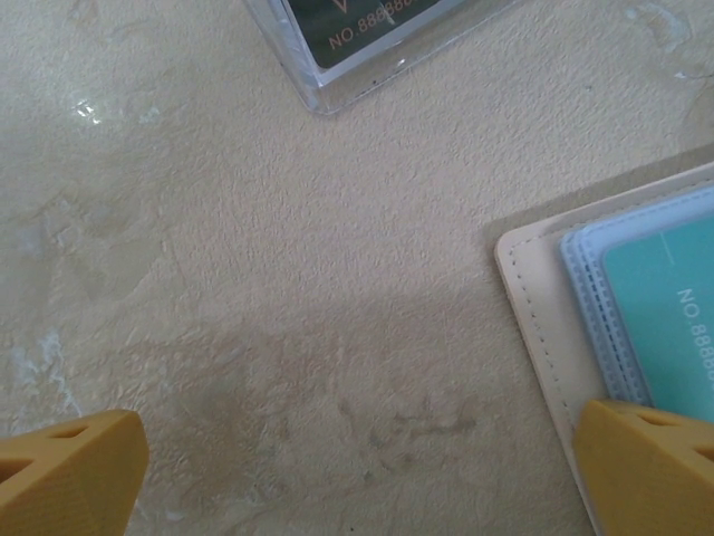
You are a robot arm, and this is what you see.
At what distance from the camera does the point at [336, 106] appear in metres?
0.106 m
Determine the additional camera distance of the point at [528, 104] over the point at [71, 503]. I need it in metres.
0.030 m
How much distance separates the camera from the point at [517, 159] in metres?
0.102 m
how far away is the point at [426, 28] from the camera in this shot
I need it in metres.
0.103 m
